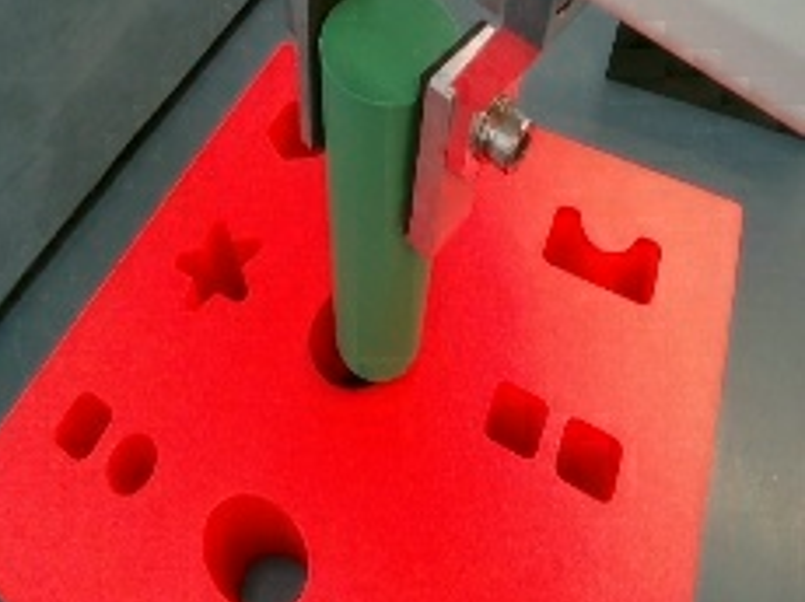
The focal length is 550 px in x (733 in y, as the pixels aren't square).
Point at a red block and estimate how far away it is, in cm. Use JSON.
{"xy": [516, 516], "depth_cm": 17.3}
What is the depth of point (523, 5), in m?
0.099
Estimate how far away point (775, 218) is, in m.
0.280
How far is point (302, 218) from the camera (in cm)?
24.1
